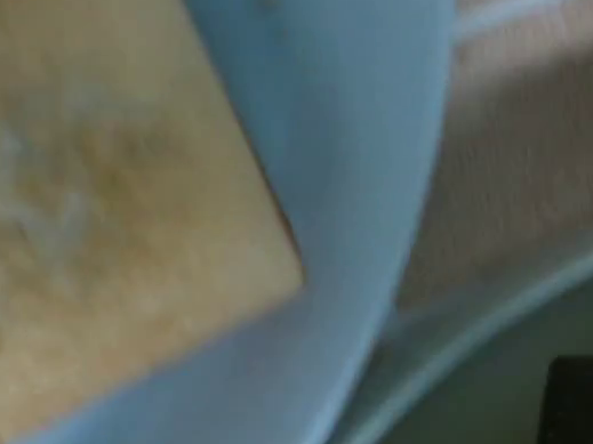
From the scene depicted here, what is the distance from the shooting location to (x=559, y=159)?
0.157 metres

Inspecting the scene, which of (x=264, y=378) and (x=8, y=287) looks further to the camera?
(x=264, y=378)

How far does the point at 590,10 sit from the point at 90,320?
0.087 metres

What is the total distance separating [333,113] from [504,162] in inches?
1.45

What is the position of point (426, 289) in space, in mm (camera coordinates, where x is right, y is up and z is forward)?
(19, -10, 152)

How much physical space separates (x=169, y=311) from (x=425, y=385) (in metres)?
0.050

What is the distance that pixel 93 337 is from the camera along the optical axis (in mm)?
113

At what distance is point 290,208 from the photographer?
13.0 centimetres

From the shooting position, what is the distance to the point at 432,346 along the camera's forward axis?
0.499 feet

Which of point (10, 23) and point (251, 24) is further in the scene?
point (251, 24)

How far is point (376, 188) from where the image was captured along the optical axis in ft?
0.409

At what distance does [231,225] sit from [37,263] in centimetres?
2.2

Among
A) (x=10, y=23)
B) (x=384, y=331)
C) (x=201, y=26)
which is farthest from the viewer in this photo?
(x=384, y=331)

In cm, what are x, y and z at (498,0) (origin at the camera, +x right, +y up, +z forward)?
(2.8, 3.1, 14.6)

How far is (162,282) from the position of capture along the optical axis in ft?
0.374

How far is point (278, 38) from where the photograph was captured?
12.7 centimetres

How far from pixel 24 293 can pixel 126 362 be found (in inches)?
0.56

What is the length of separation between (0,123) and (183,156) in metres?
0.020

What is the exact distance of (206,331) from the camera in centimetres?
11.8

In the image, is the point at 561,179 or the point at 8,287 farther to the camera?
the point at 561,179

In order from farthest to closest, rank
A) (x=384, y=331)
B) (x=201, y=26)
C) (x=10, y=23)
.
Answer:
(x=384, y=331)
(x=201, y=26)
(x=10, y=23)

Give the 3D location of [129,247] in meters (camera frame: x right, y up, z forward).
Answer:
(-0.018, -0.003, 0.112)

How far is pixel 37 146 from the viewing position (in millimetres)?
105
